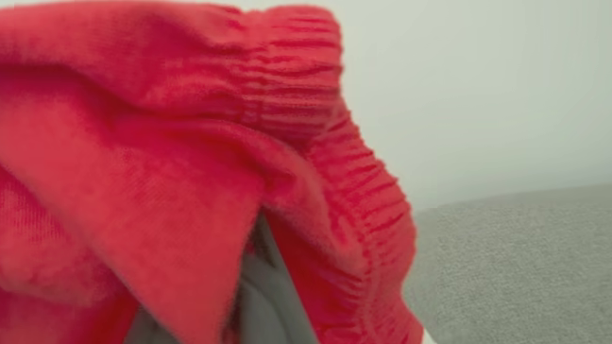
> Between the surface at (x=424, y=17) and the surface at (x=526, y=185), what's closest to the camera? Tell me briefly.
The surface at (x=424, y=17) sits closer.
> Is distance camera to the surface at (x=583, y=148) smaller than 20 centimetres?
no
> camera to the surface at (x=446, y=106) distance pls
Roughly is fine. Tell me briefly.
Its depth is about 55 centimetres.
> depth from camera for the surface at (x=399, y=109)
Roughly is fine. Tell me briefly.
Roughly 55 centimetres from the viewpoint.
